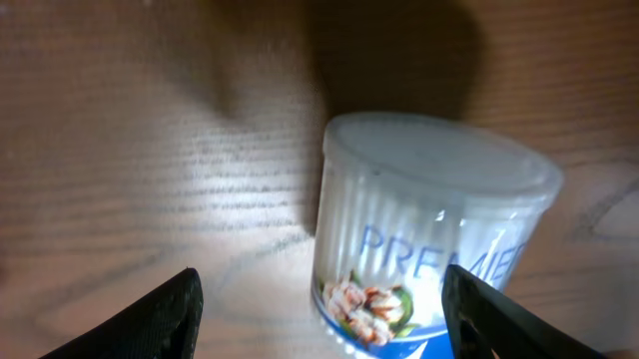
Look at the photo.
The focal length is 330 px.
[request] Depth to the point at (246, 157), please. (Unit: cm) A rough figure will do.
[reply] Estimated at 15 cm.
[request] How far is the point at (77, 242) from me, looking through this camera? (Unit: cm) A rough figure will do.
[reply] That's 16 cm.
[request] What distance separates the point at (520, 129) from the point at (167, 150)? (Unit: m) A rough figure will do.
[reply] I get 0.17 m.
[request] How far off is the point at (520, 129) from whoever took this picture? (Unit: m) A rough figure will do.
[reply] 0.17 m, roughly.
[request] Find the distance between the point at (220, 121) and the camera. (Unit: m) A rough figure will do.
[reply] The point at (220, 121) sits about 0.14 m away.
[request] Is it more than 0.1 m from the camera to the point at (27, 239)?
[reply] yes
